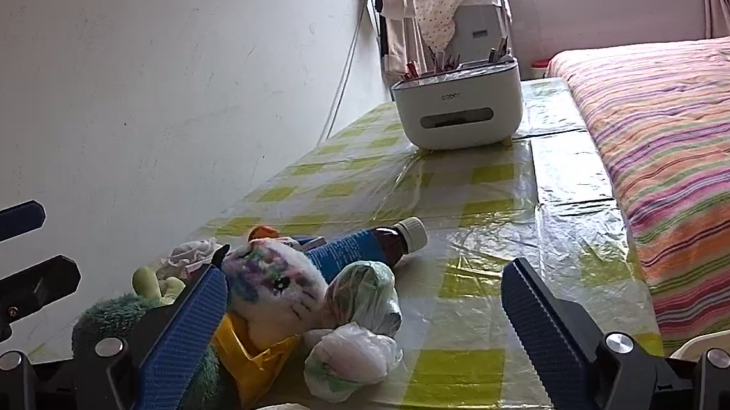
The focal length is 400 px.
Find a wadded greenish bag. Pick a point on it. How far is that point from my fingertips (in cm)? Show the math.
Where the fingertips would meet: pixel (367, 267), depth ≈ 12.9 cm
Wadded greenish bag: pixel (364, 292), depth ≈ 23.3 cm
Ahead = object depth - fingertip depth = 23.3 - 12.9 = 10.4 cm
Right of the fingertips ≈ -0.1 cm
Down from the fingertips ≈ 4.6 cm
Total distance = sqrt(ahead^2 + right^2 + down^2) = sqrt(10.4^2 + (-0.1)^2 + 4.6^2) = 11.4 cm
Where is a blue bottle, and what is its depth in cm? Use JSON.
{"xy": [364, 244], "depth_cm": 32.6}
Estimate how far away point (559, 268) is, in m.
0.28
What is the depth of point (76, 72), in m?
0.57
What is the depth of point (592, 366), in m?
0.06
